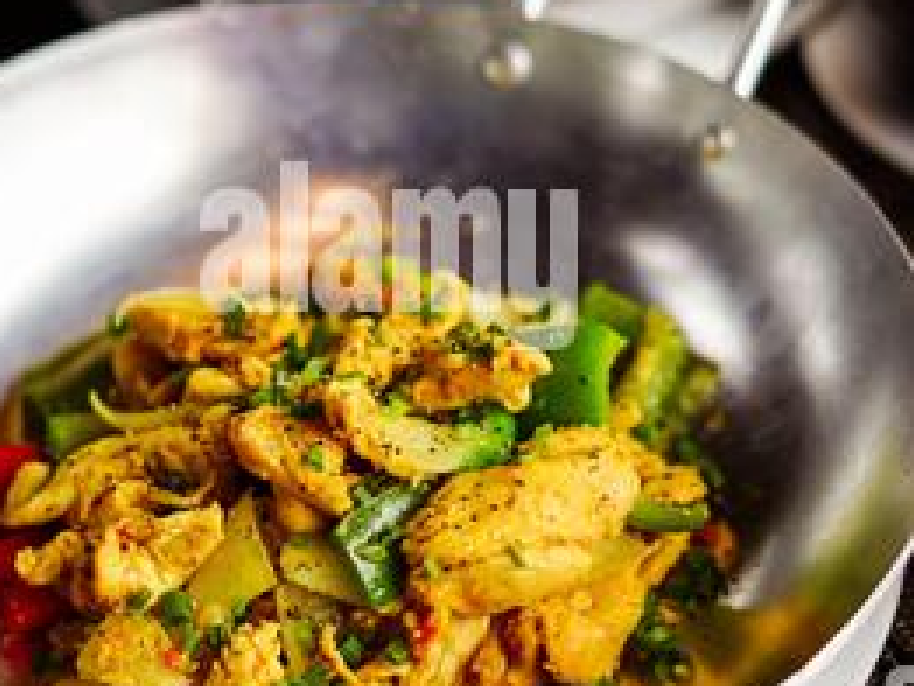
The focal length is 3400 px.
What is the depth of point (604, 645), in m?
0.62
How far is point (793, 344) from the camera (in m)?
0.69
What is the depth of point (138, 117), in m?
0.75
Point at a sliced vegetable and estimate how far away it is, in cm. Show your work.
Location: (446, 442)
Edges: (379, 442), (513, 439)
Span in the image = √((513 - 379)² + (442 - 439)²) = 134 px
Real span ≈ 2.5 cm
Depth = focal length × real span / span in the image = 3400 × 2.5 / 134 = 63.4 cm
